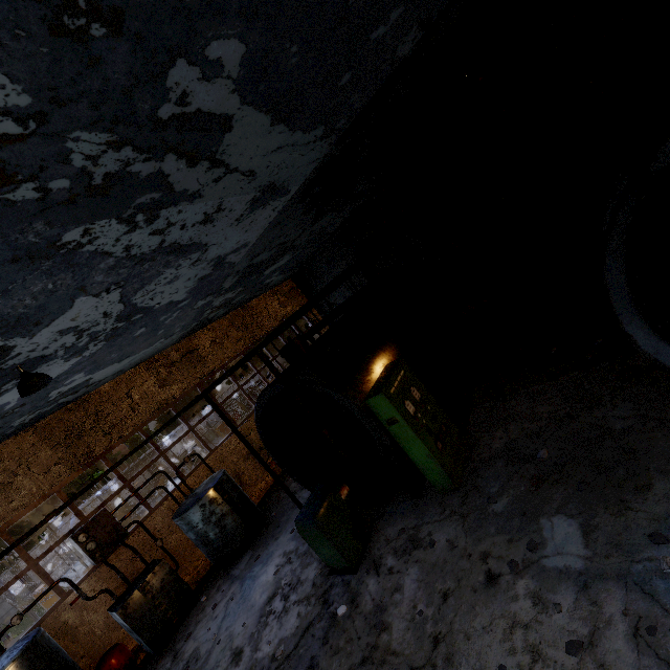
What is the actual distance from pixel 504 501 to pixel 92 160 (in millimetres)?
7199

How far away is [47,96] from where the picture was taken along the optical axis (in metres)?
2.55

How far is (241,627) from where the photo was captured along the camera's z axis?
7.34 m

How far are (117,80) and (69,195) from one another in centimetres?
135

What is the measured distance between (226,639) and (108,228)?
8.60m

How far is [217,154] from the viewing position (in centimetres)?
463

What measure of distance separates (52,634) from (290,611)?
6.45 meters

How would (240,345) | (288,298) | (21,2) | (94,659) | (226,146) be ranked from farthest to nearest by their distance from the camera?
1. (288,298)
2. (240,345)
3. (94,659)
4. (226,146)
5. (21,2)

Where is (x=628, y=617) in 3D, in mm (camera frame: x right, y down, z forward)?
(2969, 2852, 3387)

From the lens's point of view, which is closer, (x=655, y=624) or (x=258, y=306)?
(x=655, y=624)

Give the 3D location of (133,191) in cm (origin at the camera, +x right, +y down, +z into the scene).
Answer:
(-247, -176, 411)

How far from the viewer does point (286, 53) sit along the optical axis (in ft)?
12.8

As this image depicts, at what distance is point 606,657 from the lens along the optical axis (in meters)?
3.25

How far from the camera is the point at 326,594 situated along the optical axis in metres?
6.47

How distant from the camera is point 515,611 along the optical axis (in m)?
4.09

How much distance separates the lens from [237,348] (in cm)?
1559

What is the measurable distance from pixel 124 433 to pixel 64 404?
76.0 inches

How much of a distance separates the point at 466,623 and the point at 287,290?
17295 mm

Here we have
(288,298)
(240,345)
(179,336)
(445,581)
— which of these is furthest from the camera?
(288,298)

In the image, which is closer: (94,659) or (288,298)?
(94,659)

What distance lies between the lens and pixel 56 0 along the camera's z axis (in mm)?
2107

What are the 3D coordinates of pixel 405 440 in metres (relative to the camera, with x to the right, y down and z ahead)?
(1.36, 2.02, 6.44)
